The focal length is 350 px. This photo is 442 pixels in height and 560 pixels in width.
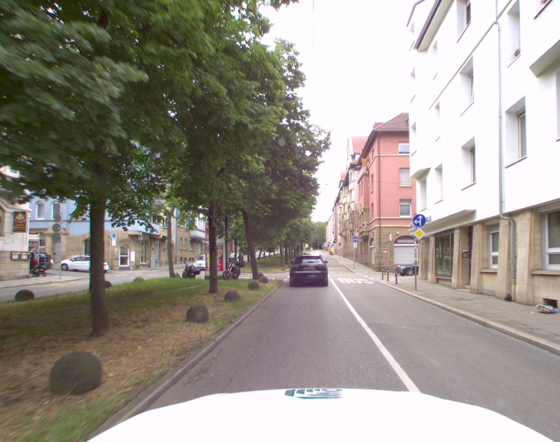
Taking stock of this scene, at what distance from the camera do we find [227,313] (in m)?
8.72

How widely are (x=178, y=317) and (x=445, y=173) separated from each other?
1414 cm

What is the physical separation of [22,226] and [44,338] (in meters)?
21.0

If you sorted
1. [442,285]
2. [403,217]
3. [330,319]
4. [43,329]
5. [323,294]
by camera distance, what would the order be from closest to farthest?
[43,329] → [330,319] → [323,294] → [442,285] → [403,217]

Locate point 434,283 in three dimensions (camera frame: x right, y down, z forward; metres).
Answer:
(8.17, 3.26, 17.78)

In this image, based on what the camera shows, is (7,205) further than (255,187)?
Yes

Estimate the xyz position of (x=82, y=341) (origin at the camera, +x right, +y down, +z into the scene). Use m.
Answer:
(-3.13, 1.91, 5.76)

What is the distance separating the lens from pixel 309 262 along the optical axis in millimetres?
17106

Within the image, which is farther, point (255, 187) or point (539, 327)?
point (255, 187)

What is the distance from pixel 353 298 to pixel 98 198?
8996 millimetres

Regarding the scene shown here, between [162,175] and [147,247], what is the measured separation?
1086 inches

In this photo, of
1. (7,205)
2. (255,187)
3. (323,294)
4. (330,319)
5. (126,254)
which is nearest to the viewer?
(330,319)

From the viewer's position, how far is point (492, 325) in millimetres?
7387

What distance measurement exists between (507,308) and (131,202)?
15.0 m

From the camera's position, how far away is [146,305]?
933 cm

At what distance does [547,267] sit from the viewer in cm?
969

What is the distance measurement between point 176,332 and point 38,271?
24135mm

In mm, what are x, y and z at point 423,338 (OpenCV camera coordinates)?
(2691, 2174, 6216)

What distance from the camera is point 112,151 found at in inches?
170

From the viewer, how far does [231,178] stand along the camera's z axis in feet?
46.5

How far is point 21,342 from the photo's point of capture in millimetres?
5482

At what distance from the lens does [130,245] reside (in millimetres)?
37242
